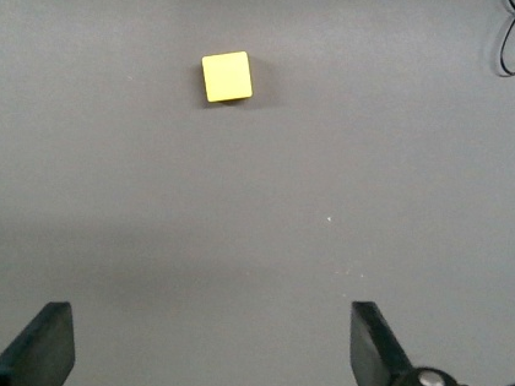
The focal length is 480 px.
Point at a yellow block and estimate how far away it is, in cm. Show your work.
Pixel: (226, 70)
Edge pixels: (204, 80), (249, 73)
Apparent size = sqrt((249 - 204)**2 + (80 - 73)**2) = 46 px
Actual size ~ 5.1 cm
Distance = focal length * actual size / apparent size = 480 * 5.1 / 46 = 53.2 cm
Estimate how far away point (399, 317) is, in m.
0.604
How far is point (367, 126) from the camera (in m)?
0.576
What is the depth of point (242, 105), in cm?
57.8
